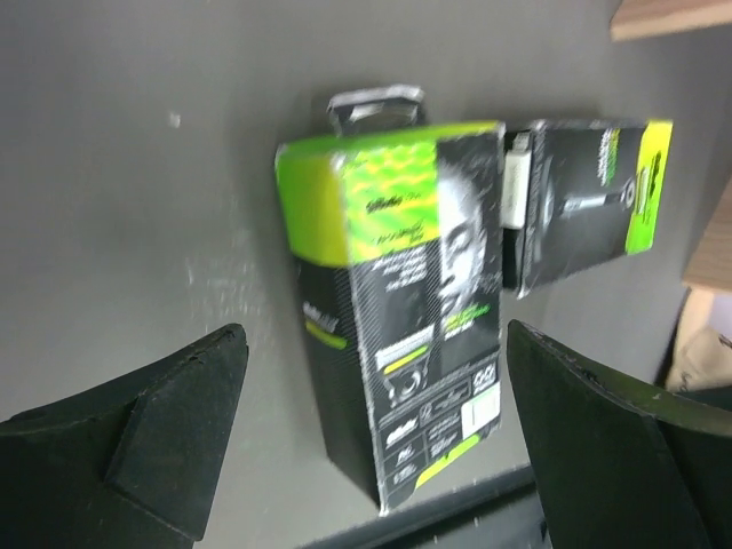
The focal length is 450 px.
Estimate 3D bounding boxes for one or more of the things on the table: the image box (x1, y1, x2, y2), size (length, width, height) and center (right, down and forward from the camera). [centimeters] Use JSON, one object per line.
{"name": "black and green box", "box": [276, 122, 503, 514], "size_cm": [17.7, 9.8, 5.5], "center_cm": [1.6, 1.7, 23.4]}

